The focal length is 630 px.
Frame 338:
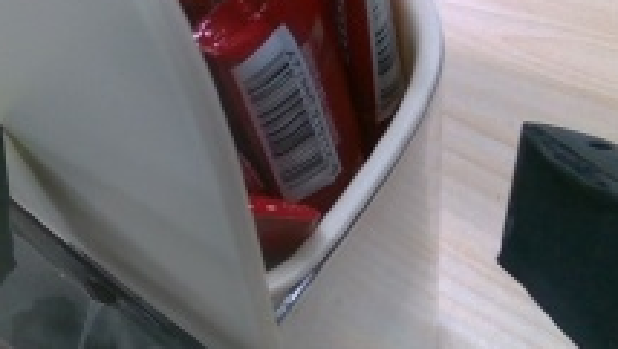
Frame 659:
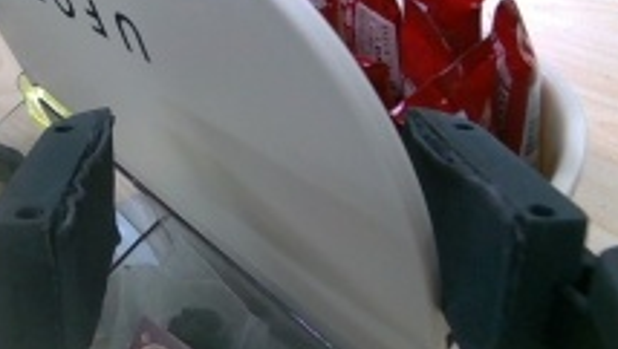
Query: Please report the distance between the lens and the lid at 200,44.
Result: 7.7 centimetres
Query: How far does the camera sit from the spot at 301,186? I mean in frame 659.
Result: 8.5 centimetres
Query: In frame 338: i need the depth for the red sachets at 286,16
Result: 9.6 centimetres
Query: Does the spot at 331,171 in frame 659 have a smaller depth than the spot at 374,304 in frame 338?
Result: yes
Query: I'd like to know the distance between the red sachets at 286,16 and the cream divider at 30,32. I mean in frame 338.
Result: 4.1 centimetres
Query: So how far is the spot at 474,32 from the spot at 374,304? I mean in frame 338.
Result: 20.3 centimetres
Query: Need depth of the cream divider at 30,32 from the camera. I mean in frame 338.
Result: 6.7 centimetres
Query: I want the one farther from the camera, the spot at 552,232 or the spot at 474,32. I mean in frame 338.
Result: the spot at 474,32
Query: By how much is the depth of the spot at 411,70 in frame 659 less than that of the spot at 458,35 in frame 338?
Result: 15.0 centimetres
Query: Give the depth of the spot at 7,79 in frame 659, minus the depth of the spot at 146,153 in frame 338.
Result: 35.0 centimetres
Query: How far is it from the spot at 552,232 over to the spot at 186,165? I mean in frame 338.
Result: 5.3 centimetres
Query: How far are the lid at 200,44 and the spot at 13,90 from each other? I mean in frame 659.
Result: 38.5 centimetres
